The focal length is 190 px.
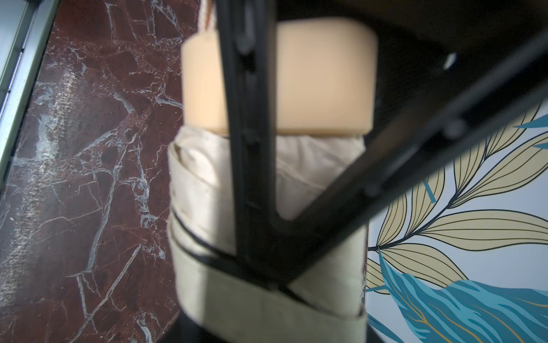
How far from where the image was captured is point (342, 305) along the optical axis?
2.55 inches

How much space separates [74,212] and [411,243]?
69.0 centimetres

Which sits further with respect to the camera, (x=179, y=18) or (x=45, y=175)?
(x=179, y=18)

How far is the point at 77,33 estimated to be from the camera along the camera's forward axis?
0.255 metres

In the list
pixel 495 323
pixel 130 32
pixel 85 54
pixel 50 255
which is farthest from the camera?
pixel 495 323

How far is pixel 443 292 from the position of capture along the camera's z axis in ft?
1.445

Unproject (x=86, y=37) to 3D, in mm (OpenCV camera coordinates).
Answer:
(-247, -165, 260)

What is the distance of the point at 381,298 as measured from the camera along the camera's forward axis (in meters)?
0.543

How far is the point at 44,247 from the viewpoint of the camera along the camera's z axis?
230 mm

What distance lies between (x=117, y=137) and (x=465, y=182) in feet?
2.265

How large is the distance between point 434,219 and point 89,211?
2.254 feet

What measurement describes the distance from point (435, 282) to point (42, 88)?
78.6 cm

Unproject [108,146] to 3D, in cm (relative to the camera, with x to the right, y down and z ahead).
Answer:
(-22.3, -2.9, 26.6)

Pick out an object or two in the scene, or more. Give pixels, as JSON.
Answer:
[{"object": "umbrella", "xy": [267, 183]}]

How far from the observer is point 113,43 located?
27.5 centimetres

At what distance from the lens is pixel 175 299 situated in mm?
300

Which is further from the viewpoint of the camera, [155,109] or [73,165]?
[155,109]

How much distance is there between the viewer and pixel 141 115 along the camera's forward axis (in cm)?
28.8
